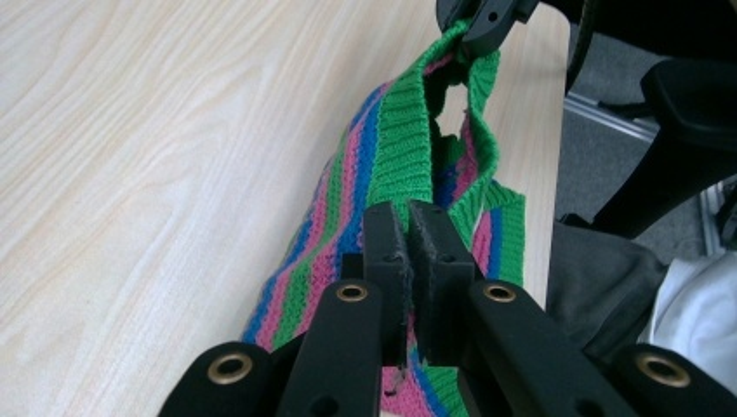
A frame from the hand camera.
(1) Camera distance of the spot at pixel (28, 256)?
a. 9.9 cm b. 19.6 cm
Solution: b
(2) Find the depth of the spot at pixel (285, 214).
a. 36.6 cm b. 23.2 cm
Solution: b
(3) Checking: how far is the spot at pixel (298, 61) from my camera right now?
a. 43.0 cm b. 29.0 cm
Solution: b
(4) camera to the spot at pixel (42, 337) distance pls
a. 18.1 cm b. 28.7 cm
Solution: a
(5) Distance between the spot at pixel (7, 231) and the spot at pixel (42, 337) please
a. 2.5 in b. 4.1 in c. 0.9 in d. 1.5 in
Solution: a
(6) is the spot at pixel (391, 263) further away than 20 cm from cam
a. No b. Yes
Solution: a
